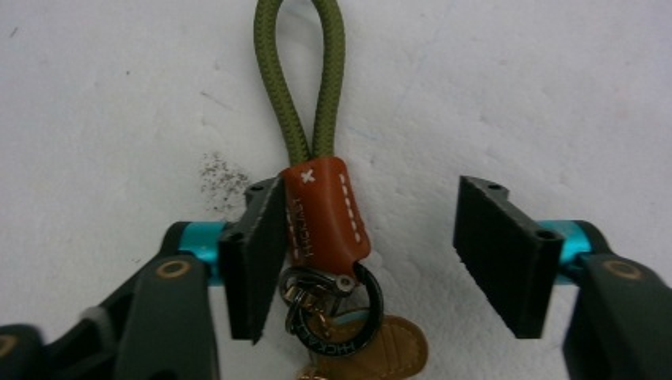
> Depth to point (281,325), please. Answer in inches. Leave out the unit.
4.5
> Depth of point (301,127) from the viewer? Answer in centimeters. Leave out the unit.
11.6
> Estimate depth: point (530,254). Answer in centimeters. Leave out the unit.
6.5
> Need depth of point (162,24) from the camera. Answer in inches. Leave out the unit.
5.2
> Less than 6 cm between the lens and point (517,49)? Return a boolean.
false
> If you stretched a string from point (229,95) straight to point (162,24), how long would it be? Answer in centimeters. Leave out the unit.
4.1
